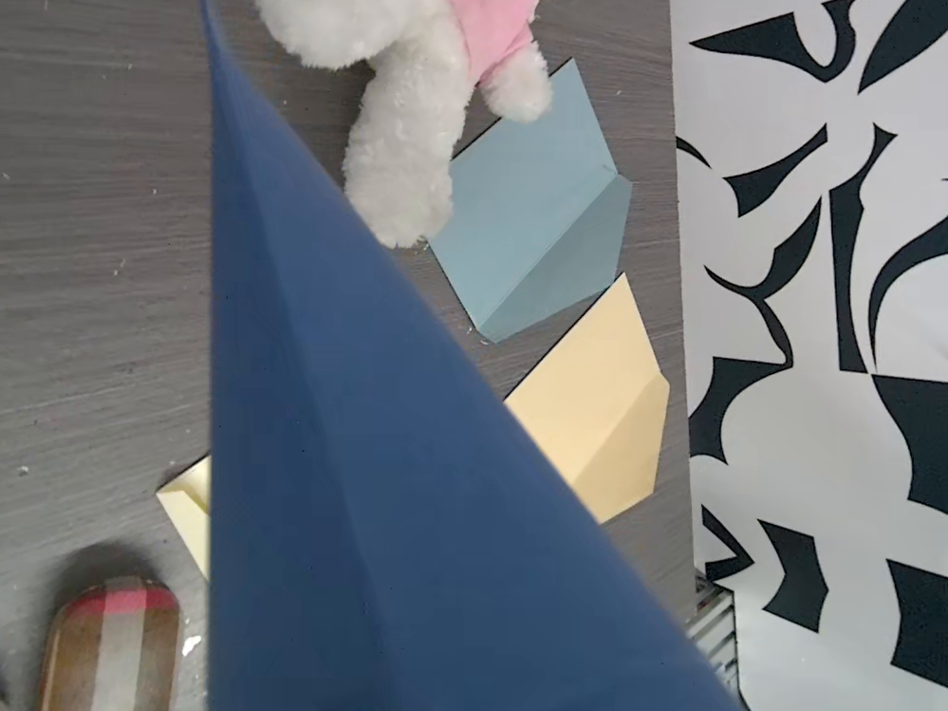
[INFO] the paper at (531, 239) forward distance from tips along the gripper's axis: 42.4 cm
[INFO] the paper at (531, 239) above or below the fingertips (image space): Above
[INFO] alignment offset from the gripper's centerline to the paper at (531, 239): Right: 6.8 cm, then down: 12.0 cm
